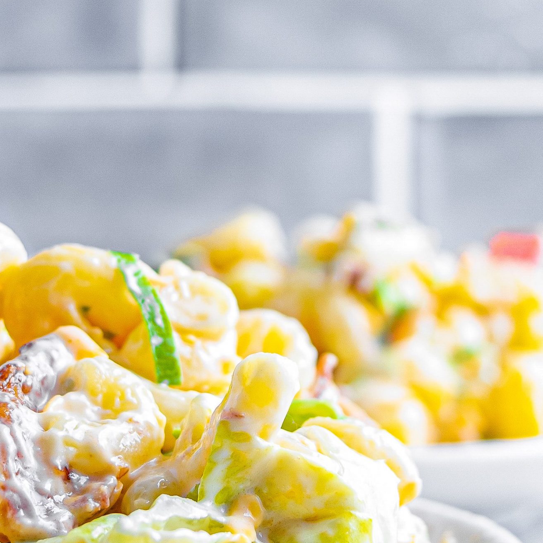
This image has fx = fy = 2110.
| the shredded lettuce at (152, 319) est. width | 0.4 centimetres |
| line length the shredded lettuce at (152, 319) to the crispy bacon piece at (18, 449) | 4.5 centimetres |
